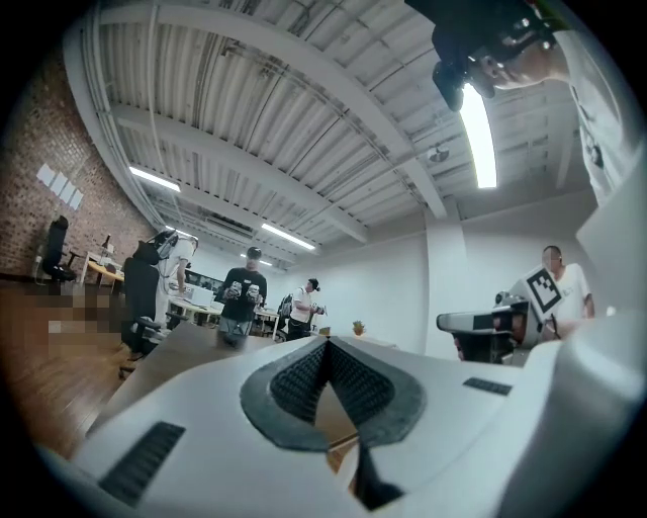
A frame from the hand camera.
Question: depth from camera for pixel 324,273
I need it in metres. No need to be exact.
Answer: 4.0

Question: Identify whichever of pixel 410,205 and pixel 438,240 lies farther from the camera.
Answer: pixel 410,205

Question: I wonder if pixel 429,161 is further away from the camera than pixel 196,343. Reply YES or NO.
Answer: YES

Question: Now find how far pixel 410,205 is from pixel 438,240. I need it in metres. No need to be exact.
Answer: 0.8

Question: How far into the scene is pixel 261,240, counting from the camera, in metres? No need to be exact.
Answer: 4.8

Question: How far is pixel 260,135 from me, looking through this camera, in metres? No need to be exact.
Answer: 1.6

Question: Report the point-to-point distance between pixel 324,273 and pixel 260,135. I need it in metres. No need to be exact.
Answer: 3.3

Question: Any idea how far pixel 429,161 is from pixel 261,240, in metres? No need to be exact.
Answer: 4.8

